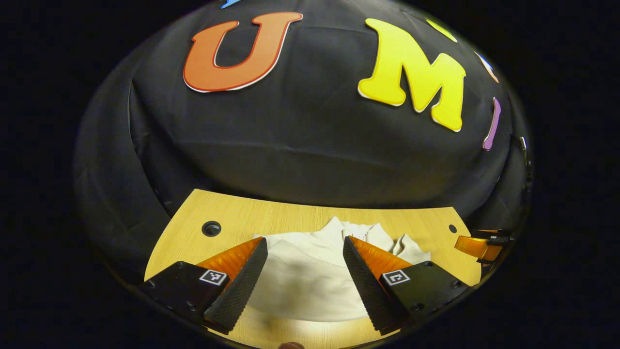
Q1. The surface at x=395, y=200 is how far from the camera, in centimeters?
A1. About 43.3 centimetres from the camera.

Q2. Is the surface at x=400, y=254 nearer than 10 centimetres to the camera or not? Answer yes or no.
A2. no

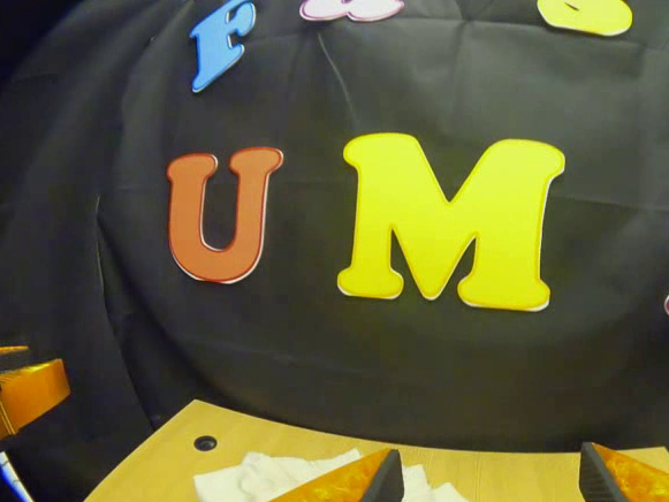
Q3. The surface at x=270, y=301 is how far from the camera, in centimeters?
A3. About 74.9 centimetres from the camera.

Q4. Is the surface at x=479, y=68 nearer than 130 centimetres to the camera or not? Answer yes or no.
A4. yes

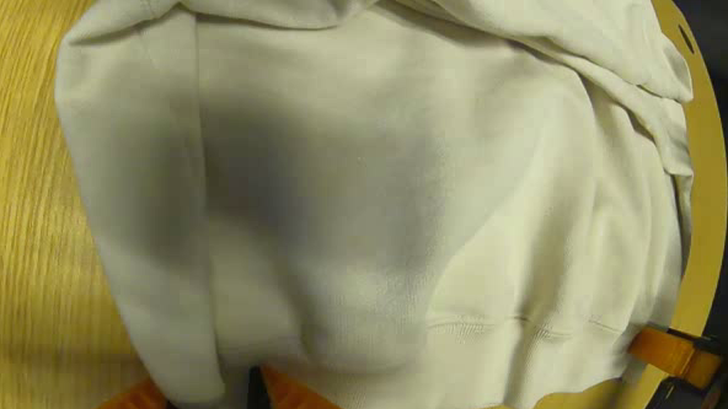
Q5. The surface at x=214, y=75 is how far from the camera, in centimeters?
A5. About 11.0 centimetres from the camera.

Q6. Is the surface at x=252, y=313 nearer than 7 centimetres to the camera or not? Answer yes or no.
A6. no

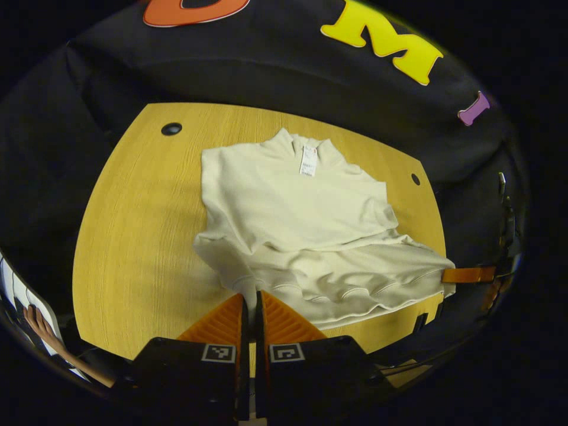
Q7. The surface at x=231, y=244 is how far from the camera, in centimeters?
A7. About 21.8 centimetres from the camera.

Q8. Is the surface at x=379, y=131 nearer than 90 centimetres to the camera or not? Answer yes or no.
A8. yes

